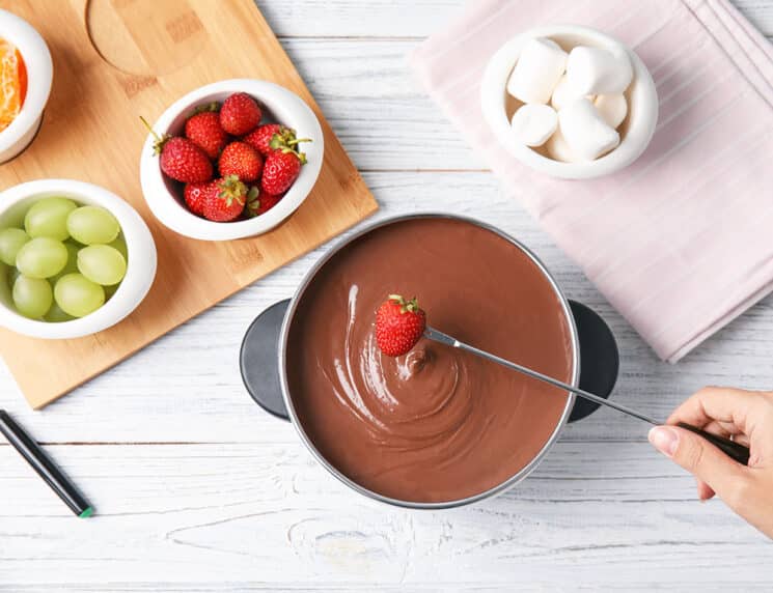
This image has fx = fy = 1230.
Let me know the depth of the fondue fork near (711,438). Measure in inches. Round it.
27 inches
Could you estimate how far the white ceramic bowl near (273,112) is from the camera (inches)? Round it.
30 inches
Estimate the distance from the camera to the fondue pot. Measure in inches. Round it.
29 inches
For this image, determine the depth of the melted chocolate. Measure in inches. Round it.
28 inches
